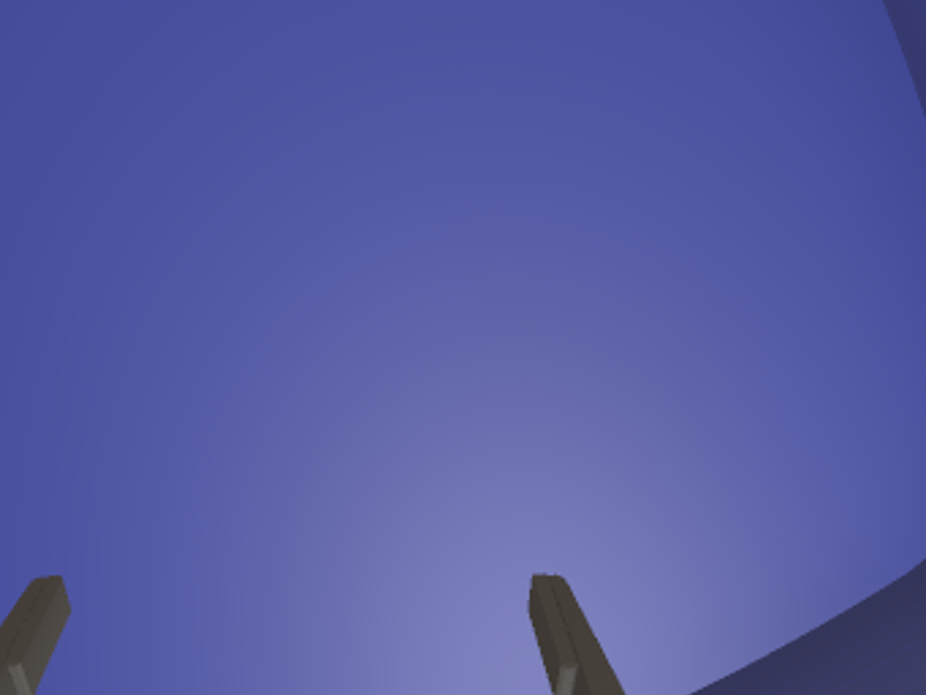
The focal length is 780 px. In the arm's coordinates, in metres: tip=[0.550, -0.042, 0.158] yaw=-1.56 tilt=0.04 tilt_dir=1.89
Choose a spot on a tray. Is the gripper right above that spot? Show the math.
Tray: pixel (329, 343)
Going straight down, the gripper lands at: (326, 395)
Error right in the picture ≈ 0.001 m
Error up in the picture ≈ 0.012 m
Picture right, in the arm's axes = (cos(yaw), sin(yaw)) = (cos(-1.56), sin(-1.56)) = (0.011, -1.000)
Picture up, in the arm's axes = (-sin(yaw), cos(yaw)) = (1.000, 0.011)
Move = error right × picture right + error up × picture up = 0.001 × (0.011, -1.000) + 0.012 × (1.000, 0.011) = (0.012, -0.001) m
New position = tip + move = (0.550, -0.042) + (0.012, -0.001) = (0.562, -0.043) m
Length of the move = √(0.012² + (-0.001)²) = 0.012 m
Lined up (within 0.02 m)? 0.012 < 0.02, so yes
